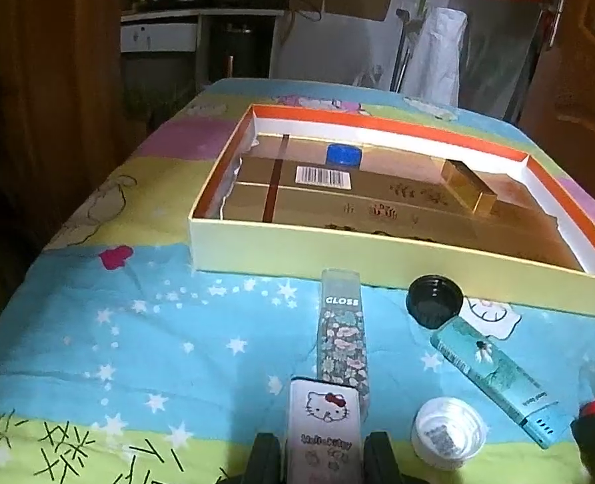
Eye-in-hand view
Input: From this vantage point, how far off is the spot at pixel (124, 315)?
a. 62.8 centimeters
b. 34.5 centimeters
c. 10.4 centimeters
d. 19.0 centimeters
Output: d
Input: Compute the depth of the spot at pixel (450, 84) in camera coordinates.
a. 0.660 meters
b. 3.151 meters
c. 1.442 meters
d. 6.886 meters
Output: c
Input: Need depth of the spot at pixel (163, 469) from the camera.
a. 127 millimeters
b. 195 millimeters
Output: a
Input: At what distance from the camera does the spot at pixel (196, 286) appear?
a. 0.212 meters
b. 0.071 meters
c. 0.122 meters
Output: a
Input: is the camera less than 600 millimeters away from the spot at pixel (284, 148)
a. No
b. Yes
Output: b
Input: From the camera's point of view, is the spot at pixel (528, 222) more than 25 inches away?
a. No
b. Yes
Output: a
